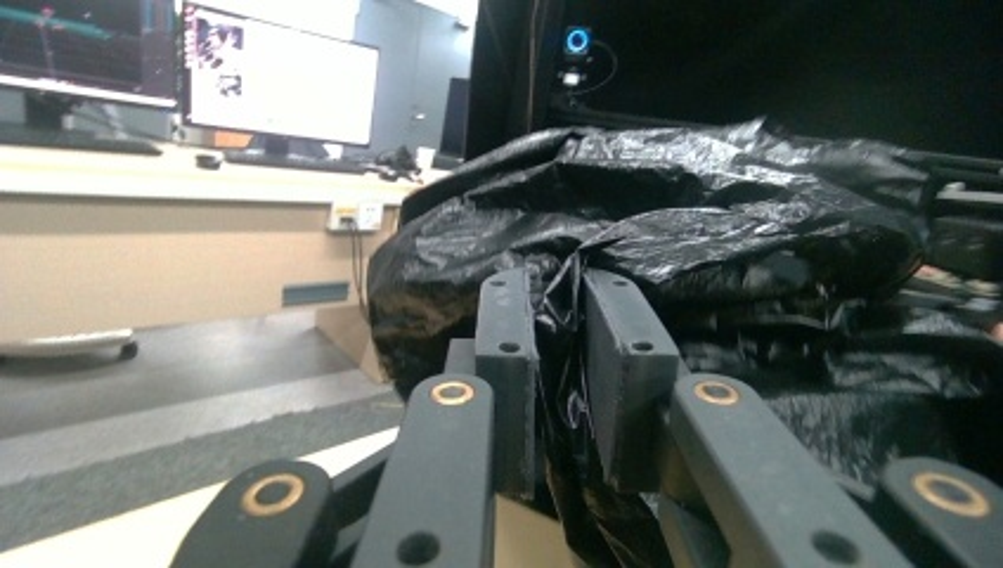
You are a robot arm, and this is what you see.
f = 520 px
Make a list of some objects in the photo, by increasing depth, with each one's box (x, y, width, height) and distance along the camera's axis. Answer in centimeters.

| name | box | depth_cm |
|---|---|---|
| computer monitor | [0, 0, 177, 130] | 135.2 |
| computer monitor | [182, 2, 196, 152] | 170.2 |
| computer monitor | [440, 78, 28, 81] | 237.5 |

